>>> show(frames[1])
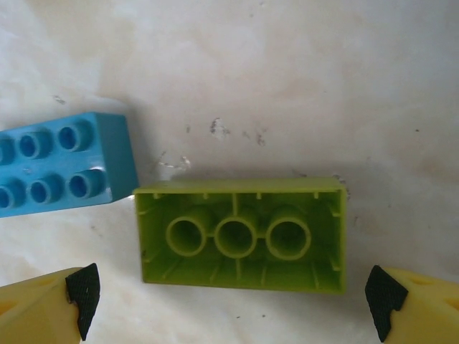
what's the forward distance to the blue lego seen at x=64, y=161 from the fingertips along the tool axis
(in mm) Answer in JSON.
{"estimate_mm": 23}
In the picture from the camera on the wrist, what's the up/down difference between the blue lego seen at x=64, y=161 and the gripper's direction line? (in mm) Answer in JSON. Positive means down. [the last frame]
{"down_mm": -34}
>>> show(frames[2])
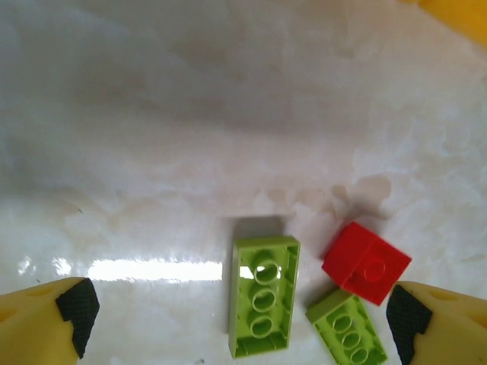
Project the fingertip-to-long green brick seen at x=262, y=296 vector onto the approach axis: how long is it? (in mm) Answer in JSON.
{"estimate_mm": 45}
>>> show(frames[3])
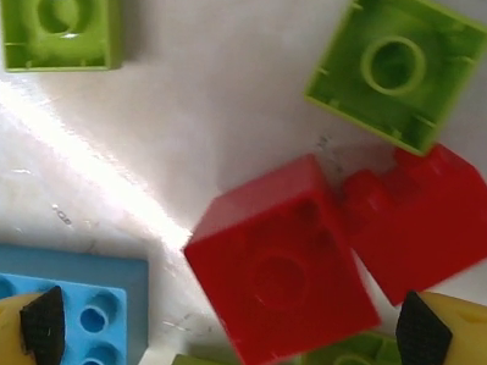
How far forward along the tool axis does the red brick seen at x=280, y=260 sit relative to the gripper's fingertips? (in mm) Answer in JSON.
{"estimate_mm": 12}
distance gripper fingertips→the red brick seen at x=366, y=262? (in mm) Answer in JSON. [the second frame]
{"estimate_mm": 87}
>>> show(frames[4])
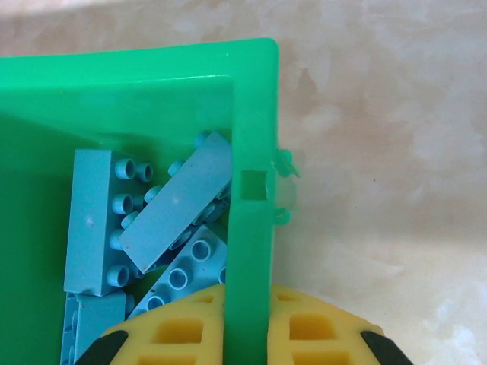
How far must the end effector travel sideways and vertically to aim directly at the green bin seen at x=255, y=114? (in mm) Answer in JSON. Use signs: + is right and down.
{"right_mm": 2, "down_mm": -56}
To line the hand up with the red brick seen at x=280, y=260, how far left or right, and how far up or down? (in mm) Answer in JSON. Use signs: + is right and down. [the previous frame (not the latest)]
{"right_mm": 11, "down_mm": -4}
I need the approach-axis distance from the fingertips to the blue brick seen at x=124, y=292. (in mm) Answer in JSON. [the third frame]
{"estimate_mm": 33}
